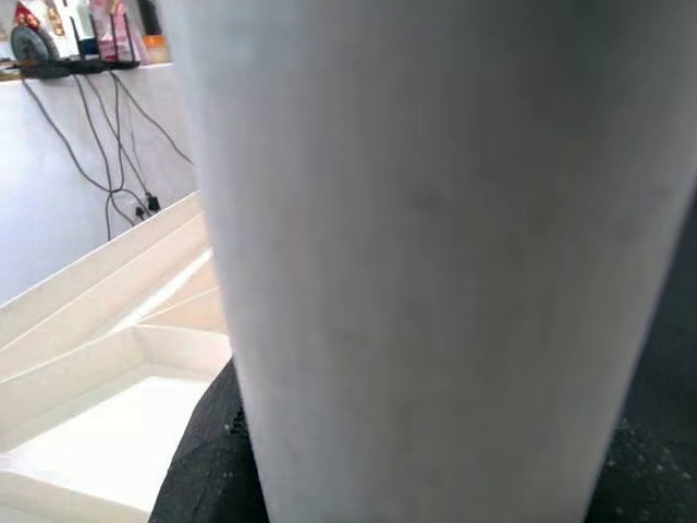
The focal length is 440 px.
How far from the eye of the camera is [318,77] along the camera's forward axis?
0.136ft

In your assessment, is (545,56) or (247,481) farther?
(247,481)

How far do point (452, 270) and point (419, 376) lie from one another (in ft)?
0.05

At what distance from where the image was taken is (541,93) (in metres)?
0.04

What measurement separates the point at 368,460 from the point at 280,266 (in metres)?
0.03

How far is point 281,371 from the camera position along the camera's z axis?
0.06 meters

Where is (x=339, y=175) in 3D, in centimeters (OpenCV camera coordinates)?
(-0.1, -0.8, 4.4)

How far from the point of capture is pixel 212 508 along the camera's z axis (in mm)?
57

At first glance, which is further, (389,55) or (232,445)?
(232,445)

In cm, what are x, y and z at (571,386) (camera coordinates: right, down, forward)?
(2.7, 1.6, 5.5)

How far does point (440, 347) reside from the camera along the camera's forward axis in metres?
0.05

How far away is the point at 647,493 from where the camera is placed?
0.06 metres

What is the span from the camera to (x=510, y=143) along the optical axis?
4.1cm

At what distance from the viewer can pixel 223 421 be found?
6.5cm

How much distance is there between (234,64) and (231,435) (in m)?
0.05

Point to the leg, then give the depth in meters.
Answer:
(436, 217), 0.044 meters

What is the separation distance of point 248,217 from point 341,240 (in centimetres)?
1.1

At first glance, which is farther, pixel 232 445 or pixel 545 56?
pixel 232 445
